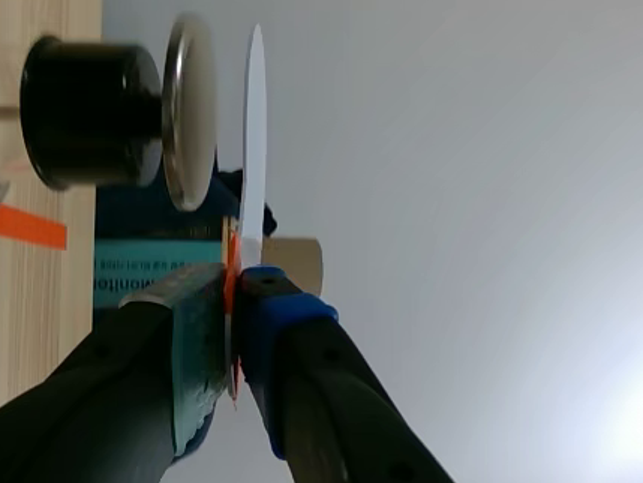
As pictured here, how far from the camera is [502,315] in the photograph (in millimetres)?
1294

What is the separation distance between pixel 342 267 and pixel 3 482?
1150 millimetres

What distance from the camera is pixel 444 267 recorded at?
47.54 inches

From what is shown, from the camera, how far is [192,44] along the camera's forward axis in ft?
0.453

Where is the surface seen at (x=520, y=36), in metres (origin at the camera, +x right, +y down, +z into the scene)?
(0.312, -0.321, 0.951)

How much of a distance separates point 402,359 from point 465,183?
0.487 meters

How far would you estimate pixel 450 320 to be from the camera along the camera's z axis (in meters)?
1.301

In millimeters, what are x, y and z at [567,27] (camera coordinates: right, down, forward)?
(382, -332, 945)

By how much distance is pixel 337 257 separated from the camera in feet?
3.906

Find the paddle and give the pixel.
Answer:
[254,125]

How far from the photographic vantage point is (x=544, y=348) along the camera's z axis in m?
1.356

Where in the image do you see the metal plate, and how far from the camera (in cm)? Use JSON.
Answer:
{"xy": [188, 111], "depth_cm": 13.9}

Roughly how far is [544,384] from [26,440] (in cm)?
152.8

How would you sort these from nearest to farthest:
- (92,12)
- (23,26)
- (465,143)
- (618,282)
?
(23,26) < (92,12) < (465,143) < (618,282)

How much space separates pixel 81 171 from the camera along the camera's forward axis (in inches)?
5.65

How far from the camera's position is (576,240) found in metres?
1.169

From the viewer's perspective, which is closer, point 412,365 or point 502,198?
point 502,198

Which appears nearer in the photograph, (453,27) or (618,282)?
(453,27)

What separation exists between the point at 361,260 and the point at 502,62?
1.468ft
